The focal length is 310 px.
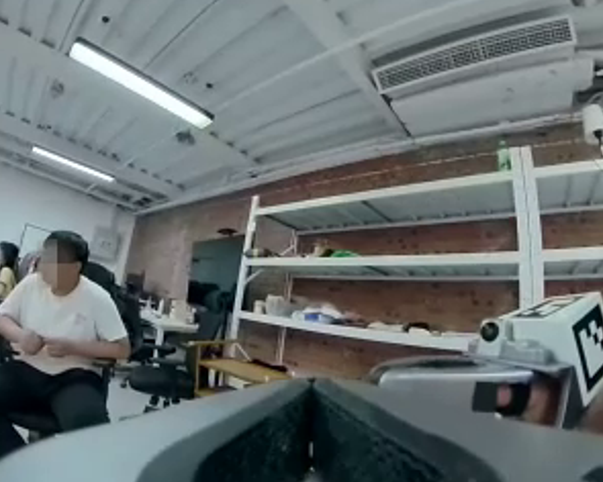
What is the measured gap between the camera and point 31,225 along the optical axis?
4.46 meters

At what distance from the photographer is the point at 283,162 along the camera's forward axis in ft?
11.45

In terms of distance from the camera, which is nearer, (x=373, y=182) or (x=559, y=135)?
(x=559, y=135)

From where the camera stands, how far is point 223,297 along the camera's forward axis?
241.2cm

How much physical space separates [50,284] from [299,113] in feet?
8.10

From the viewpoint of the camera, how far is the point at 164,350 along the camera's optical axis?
2.88m

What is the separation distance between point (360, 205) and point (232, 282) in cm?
153.7

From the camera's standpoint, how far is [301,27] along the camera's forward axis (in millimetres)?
1865

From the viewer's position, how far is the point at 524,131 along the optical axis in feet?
6.39

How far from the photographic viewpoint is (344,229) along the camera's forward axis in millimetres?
2766

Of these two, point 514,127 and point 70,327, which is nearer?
point 70,327

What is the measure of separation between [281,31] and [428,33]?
1.02 metres

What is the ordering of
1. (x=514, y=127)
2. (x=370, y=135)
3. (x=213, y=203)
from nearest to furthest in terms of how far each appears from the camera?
(x=514, y=127) → (x=370, y=135) → (x=213, y=203)

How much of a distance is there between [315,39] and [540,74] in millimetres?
1522

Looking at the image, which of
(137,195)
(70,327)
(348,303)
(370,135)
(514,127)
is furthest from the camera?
(137,195)

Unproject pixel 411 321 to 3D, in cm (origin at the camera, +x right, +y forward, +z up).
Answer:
(81.8, 218.8, -60.7)

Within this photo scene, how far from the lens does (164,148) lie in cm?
388.6

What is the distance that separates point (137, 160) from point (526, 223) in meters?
4.88

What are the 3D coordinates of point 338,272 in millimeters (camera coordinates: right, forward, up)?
(290, 2420, -252)

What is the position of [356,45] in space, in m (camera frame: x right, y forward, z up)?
(0.381, 1.912, 1.366)

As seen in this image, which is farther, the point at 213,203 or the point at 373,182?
the point at 213,203

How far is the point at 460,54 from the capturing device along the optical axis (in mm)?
1580

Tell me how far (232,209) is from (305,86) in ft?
6.75
